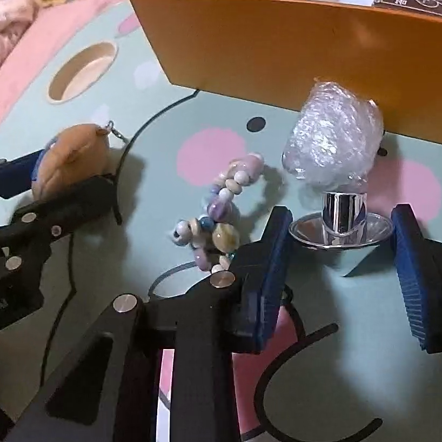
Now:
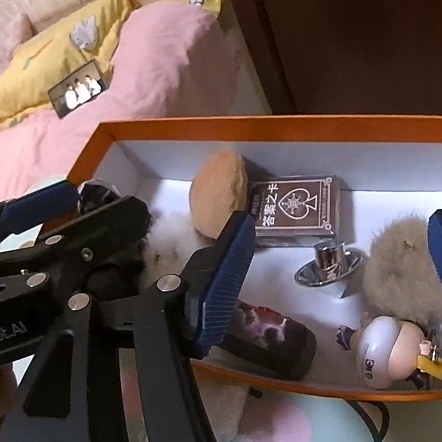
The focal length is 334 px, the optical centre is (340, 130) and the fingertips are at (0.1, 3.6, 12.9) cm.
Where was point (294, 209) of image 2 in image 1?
[426, 1]
